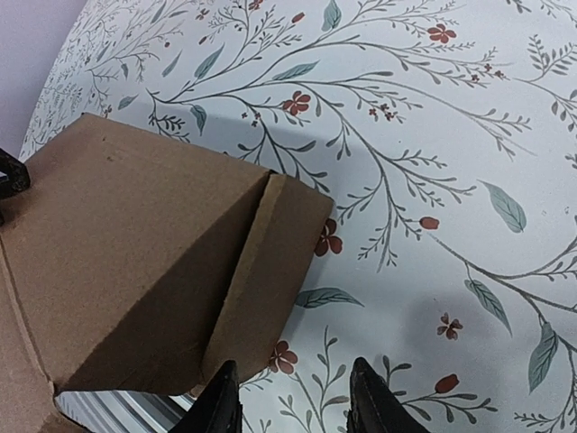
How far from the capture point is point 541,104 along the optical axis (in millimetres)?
102

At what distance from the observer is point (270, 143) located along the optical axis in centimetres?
16.3

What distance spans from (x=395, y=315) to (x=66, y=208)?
0.147m

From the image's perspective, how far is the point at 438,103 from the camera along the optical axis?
0.126 m

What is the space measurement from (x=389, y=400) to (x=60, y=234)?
0.125m

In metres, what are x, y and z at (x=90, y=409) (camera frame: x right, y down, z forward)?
(-0.191, 0.187, 0.210)

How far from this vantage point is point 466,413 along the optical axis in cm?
9.8

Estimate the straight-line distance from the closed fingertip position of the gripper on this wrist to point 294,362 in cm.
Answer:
4.8

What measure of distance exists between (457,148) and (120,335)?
5.65 inches

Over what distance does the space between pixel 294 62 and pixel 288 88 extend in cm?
1.8

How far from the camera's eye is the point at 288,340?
141mm

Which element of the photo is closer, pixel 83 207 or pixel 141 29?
pixel 83 207

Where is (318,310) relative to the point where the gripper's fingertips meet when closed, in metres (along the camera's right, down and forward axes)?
(0.012, -0.009, 0.043)

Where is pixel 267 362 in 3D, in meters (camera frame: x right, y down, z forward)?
(-0.011, 0.074, 0.142)

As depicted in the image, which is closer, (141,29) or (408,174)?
(408,174)

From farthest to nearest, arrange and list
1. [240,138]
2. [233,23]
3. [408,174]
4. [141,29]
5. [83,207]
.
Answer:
[141,29], [233,23], [240,138], [408,174], [83,207]

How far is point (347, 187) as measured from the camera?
14.0 cm

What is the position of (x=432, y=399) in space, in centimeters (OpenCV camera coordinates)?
(6.2, 8.0, 10.7)

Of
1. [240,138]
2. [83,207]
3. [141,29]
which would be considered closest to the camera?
[83,207]

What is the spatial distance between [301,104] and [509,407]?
0.180 meters

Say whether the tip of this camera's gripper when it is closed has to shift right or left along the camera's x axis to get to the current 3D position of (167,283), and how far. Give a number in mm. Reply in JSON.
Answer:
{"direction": "left", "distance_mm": 36}

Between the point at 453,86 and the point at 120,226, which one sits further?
the point at 453,86

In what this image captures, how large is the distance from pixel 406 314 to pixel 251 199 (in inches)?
3.15

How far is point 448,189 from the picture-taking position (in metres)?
0.119

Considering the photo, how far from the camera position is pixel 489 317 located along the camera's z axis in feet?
0.338

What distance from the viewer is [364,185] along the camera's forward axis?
13.6 centimetres

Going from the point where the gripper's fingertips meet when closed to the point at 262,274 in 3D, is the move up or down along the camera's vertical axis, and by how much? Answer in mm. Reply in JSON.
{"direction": "up", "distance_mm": 32}
